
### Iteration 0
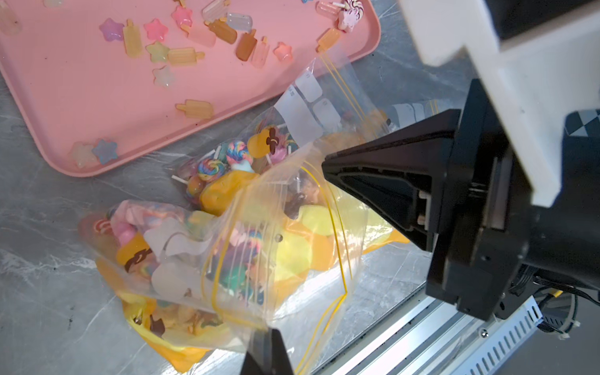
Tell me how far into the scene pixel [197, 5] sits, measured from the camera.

About 27 centimetres


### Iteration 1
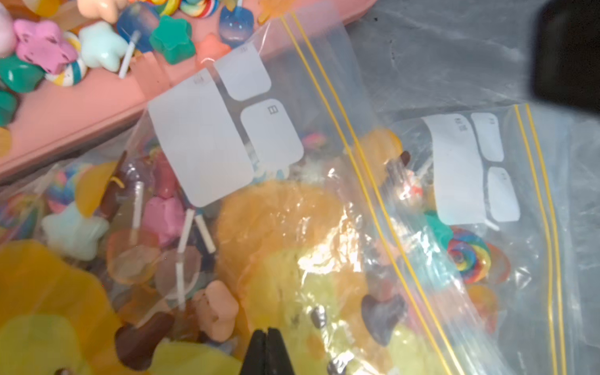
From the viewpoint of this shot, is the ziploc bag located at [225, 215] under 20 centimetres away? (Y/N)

Y

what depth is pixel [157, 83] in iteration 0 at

About 25 centimetres

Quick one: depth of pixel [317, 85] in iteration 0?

About 27 centimetres

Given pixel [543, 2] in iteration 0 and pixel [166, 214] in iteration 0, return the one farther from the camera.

Pixel [166, 214] in iteration 0

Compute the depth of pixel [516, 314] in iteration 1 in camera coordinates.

About 16 centimetres

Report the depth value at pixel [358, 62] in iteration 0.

About 34 centimetres

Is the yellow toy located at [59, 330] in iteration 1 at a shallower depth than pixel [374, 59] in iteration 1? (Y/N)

Y

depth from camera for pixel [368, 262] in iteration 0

About 32 centimetres

